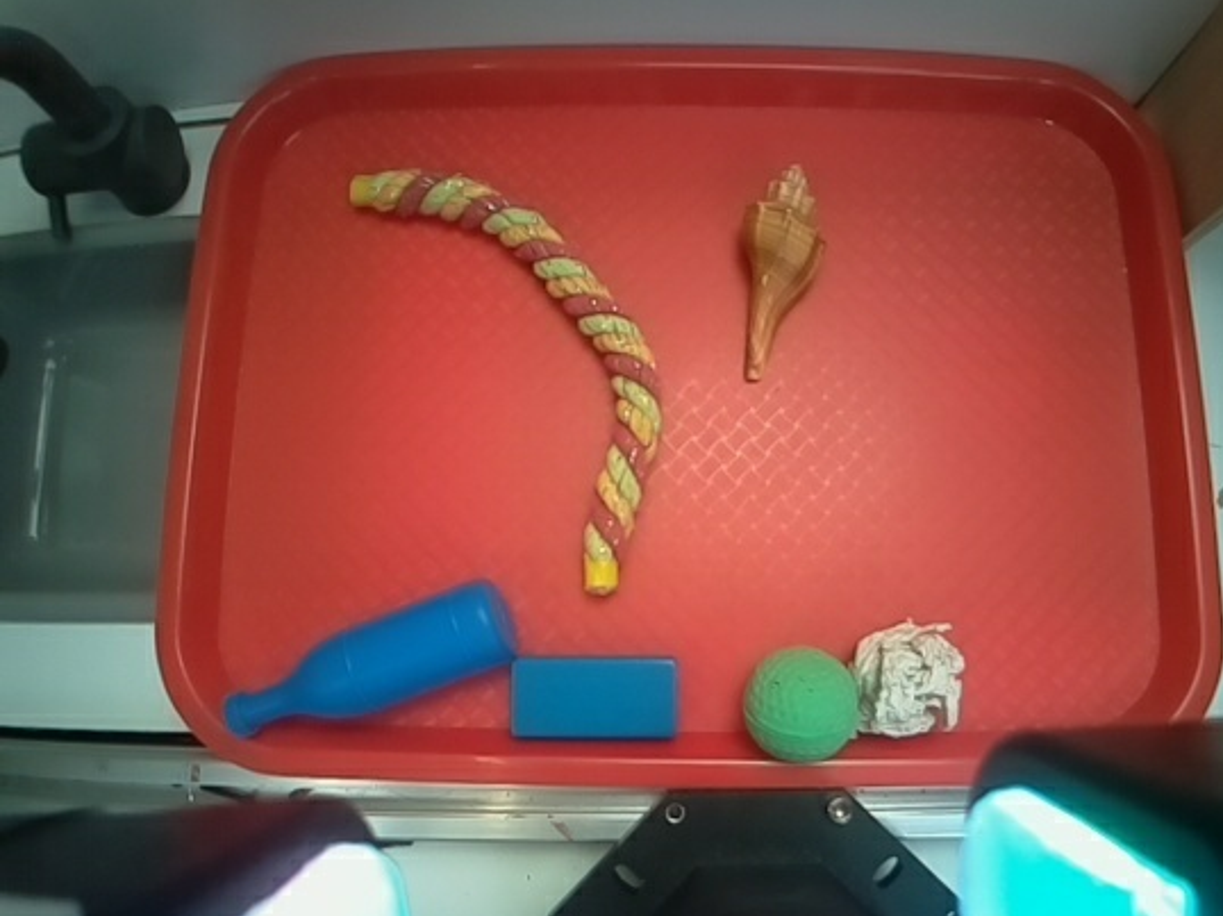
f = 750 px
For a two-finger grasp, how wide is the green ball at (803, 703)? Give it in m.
Close to 0.042m.
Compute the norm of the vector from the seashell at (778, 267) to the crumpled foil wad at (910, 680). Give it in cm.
About 17.2cm.
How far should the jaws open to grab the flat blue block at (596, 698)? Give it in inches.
About 1.2in, judging by the image.
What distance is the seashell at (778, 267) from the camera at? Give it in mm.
304mm from the camera.
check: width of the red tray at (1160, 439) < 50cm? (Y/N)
Y
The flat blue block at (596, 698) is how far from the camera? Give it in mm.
281mm from the camera.
